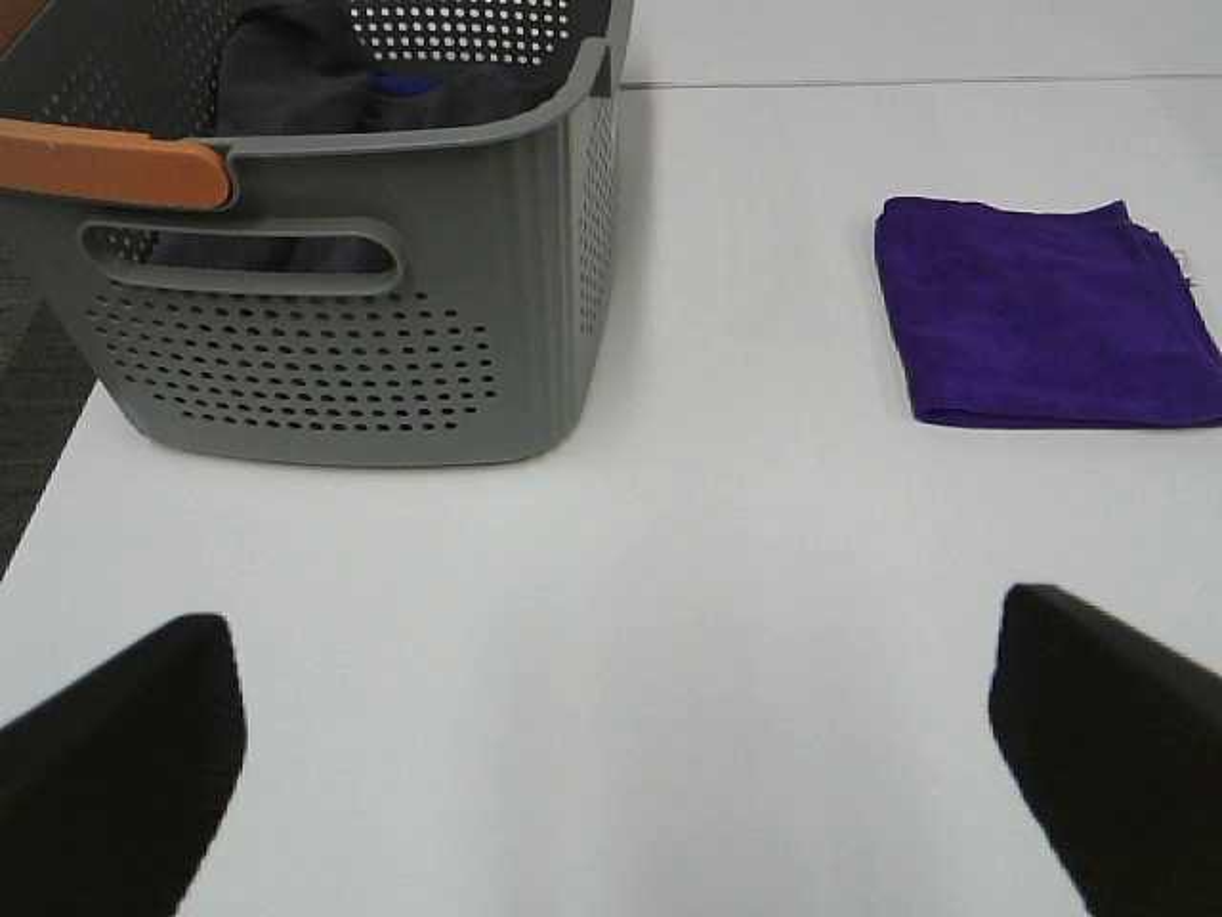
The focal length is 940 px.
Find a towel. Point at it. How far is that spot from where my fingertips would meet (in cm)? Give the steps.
Where the fingertips would meet: pixel (606, 664), depth: about 12.1 cm
Towel: pixel (1041, 316), depth: about 47.3 cm
Forward = object depth - fingertip depth = 47.3 - 12.1 = 35.2 cm
Right of the fingertips: about 21.6 cm
Down from the fingertips: about -8.2 cm
Straight-line distance = sqrt(forward^2 + right^2 + down^2) = sqrt(35.2^2 + 21.6^2 + (-8.2)^2) = 42.1 cm
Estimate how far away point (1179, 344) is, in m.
0.460
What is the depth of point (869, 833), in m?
0.324
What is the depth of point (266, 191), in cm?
30.4
